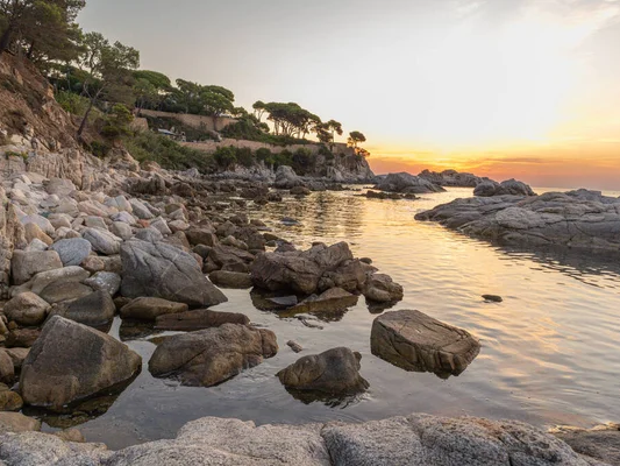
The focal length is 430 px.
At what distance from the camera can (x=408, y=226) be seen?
3584 cm

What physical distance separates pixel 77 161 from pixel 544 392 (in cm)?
3039

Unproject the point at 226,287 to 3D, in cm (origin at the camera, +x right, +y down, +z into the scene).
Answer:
(-283, 183, 1466)

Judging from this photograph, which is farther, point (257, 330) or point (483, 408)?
point (257, 330)

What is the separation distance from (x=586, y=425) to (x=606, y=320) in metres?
7.59

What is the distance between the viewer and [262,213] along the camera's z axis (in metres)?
37.3

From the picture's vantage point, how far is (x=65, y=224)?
15.2 m

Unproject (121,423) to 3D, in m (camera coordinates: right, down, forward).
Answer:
(-2.87, 2.90, 6.59)

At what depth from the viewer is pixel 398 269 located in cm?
1928

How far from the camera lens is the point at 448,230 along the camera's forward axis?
3561cm

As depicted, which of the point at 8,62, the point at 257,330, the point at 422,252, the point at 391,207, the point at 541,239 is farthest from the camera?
the point at 391,207

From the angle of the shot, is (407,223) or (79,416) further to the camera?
(407,223)

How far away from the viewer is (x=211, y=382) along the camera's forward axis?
792 centimetres

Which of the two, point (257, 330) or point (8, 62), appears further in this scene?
point (8, 62)

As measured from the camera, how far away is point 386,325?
10.0m

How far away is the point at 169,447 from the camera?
3.97 m

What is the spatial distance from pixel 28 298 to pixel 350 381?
7.62 metres

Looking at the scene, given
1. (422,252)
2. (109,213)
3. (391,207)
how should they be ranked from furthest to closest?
(391,207), (422,252), (109,213)

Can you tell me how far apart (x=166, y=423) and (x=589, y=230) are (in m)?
32.3

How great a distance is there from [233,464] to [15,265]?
413 inches

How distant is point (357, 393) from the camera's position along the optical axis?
26.4 ft

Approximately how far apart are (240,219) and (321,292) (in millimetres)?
15968

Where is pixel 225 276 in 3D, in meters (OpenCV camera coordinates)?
(-2.94, 1.51, 15.00)
